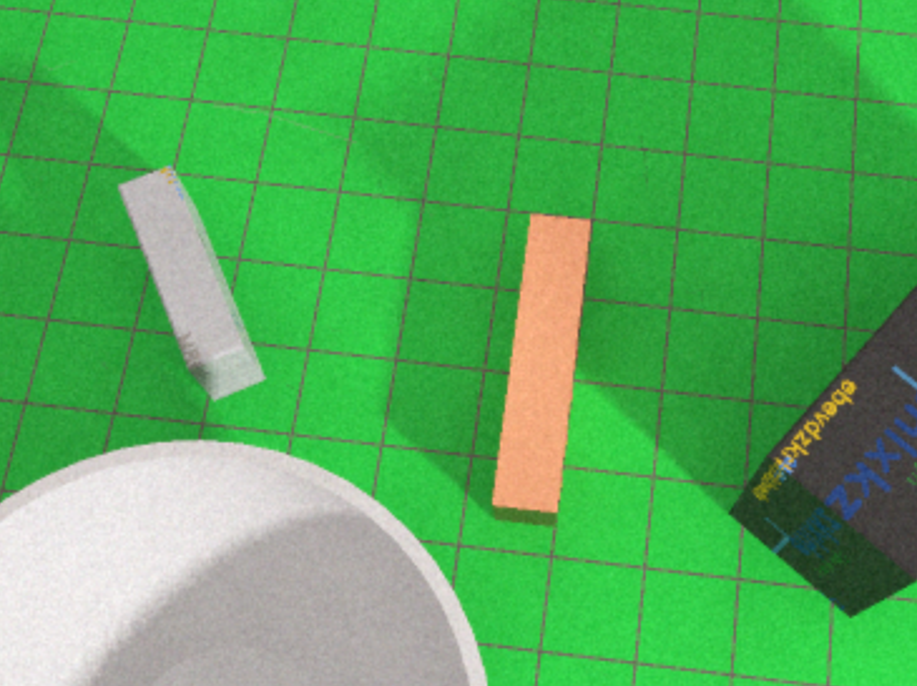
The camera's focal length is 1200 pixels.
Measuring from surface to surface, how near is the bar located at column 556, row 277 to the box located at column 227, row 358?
6.7 cm
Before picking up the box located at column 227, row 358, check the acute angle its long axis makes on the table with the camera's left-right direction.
67°
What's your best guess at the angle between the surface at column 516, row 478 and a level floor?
0°
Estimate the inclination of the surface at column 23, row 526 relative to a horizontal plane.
79°
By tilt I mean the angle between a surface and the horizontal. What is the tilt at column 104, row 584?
47°
